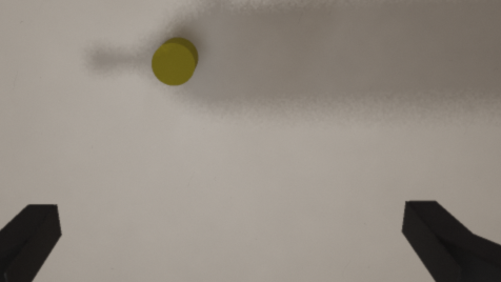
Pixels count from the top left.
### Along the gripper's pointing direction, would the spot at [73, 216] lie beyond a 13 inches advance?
No.

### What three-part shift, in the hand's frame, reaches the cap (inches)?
Left by 1.7 inches; up by 0.2 inches; forward by 8.1 inches.

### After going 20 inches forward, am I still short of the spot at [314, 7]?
No.

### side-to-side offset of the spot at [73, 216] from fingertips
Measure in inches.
Left by 6.2 inches.

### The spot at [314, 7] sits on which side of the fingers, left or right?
Right.

